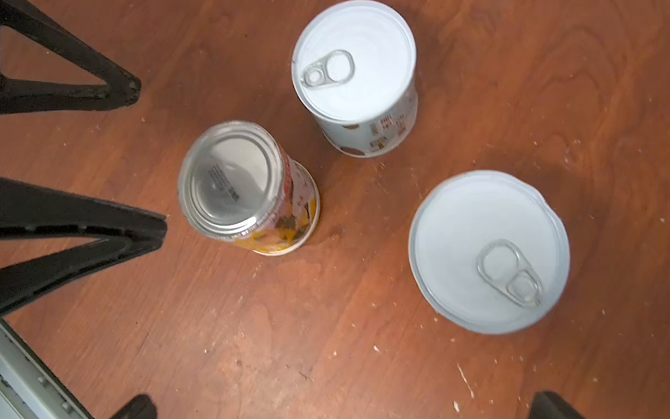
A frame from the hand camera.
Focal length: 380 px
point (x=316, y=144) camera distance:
0.285 m
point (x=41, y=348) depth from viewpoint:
0.307 m
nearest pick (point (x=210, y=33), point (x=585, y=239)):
point (x=585, y=239)
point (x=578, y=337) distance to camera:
0.222 m
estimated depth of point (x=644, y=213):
0.225 m
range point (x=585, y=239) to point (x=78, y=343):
0.372 m
